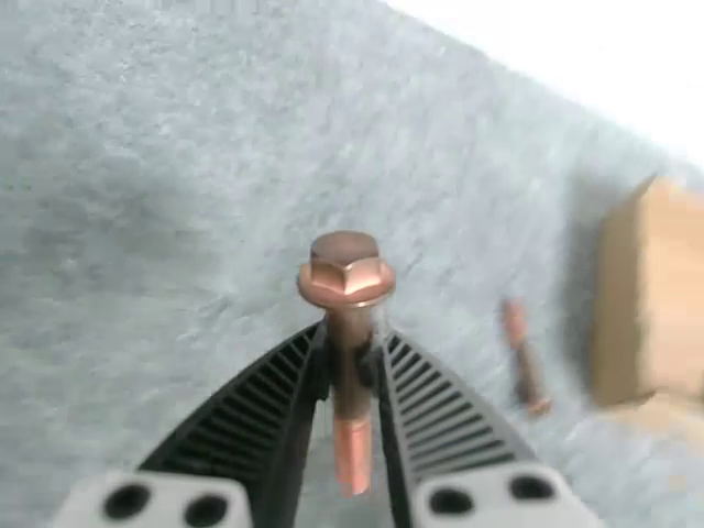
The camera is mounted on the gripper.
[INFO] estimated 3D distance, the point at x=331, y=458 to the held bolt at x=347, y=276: 19 cm.
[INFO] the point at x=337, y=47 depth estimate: 39 cm.
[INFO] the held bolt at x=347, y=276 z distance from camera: 11 cm.
